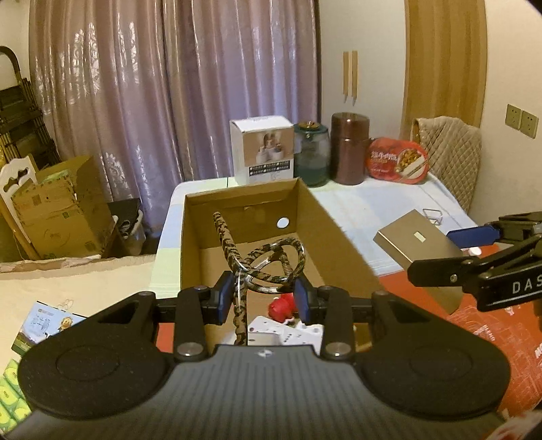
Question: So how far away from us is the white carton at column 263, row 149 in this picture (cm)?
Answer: It's roughly 59.3 centimeters from the lens.

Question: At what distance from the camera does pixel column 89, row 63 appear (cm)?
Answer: Close to 103.4 centimeters.

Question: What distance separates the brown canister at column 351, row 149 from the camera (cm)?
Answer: About 65.2 centimeters.

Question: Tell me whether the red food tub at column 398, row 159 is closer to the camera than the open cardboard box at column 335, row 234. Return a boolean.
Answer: false

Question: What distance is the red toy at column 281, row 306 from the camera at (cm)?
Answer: Maybe 35.0 centimeters.

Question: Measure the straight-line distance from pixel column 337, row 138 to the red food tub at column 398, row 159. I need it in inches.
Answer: 8.4 inches

